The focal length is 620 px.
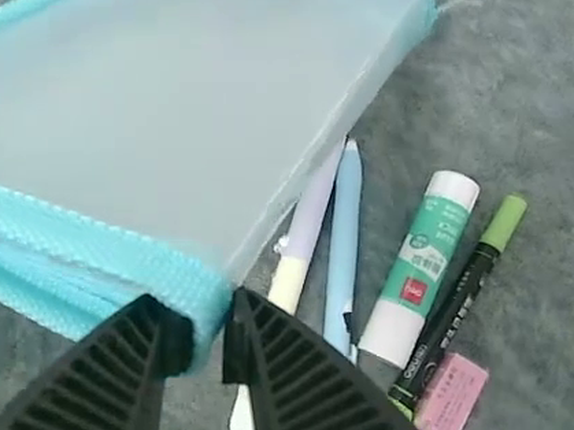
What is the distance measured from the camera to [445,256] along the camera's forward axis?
24.4 cm

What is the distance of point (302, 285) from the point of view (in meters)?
0.247

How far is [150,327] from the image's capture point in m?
0.117

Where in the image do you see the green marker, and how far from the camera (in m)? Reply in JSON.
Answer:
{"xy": [459, 299], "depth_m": 0.247}

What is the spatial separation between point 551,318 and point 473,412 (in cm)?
5.0

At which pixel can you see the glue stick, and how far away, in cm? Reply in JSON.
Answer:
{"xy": [419, 267], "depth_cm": 24.1}

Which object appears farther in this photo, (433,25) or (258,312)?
(433,25)

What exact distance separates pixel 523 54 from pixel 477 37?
22mm

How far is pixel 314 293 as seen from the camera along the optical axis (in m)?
0.253

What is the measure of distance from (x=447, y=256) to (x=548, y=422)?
76 millimetres

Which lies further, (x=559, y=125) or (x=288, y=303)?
(x=559, y=125)

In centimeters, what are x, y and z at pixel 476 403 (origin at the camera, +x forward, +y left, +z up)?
(24.8, -7.4, -7.4)

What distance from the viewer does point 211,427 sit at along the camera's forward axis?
23.8 centimetres

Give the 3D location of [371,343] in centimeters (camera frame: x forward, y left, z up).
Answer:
(23.8, -3.2, -4.9)

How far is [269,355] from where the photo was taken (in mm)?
110

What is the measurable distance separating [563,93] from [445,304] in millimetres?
113

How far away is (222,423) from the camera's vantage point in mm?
239

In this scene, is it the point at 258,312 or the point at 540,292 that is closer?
the point at 258,312

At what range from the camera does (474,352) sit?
253mm
